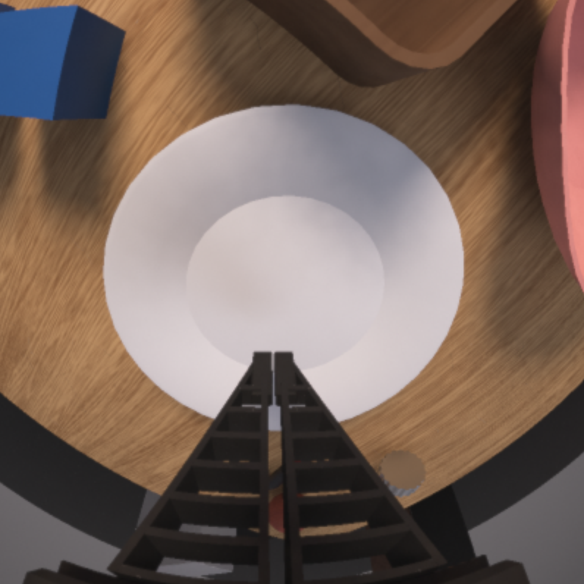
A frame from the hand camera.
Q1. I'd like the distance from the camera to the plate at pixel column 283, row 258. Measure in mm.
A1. 146 millimeters

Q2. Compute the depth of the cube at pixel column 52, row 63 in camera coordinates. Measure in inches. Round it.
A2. 3 inches

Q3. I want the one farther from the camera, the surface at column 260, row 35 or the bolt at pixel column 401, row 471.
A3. The bolt at pixel column 401, row 471

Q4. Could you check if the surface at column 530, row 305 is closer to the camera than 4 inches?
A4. No

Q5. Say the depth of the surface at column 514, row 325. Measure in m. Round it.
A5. 0.18 meters

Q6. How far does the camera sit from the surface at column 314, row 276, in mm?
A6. 151 millimeters

